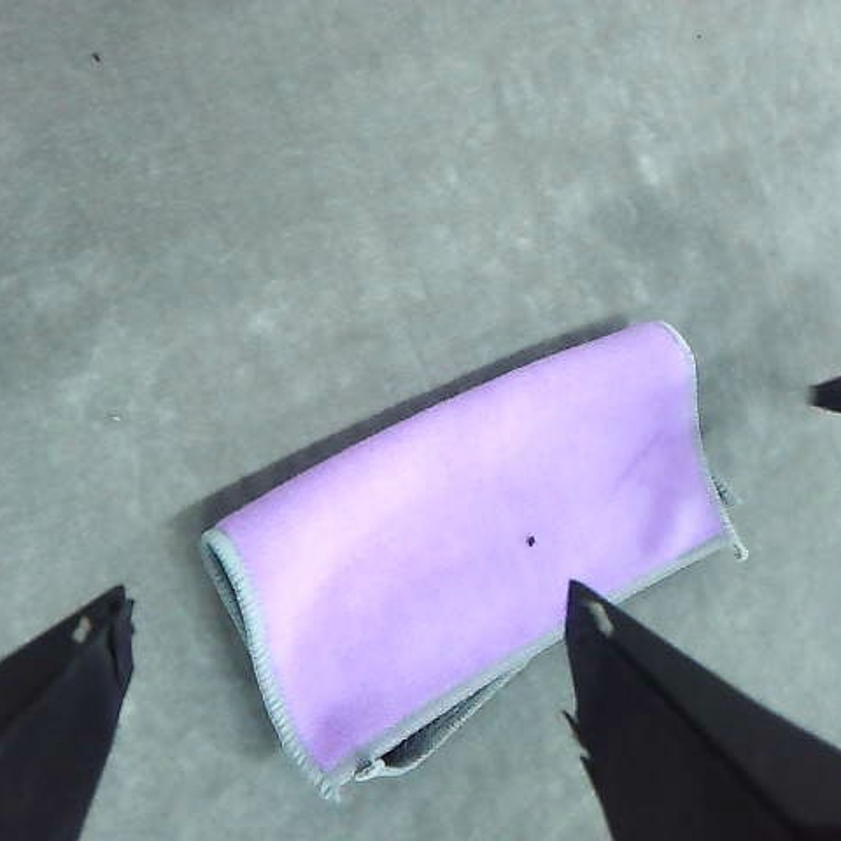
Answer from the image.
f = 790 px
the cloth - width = 113 mm.
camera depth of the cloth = 303 mm.
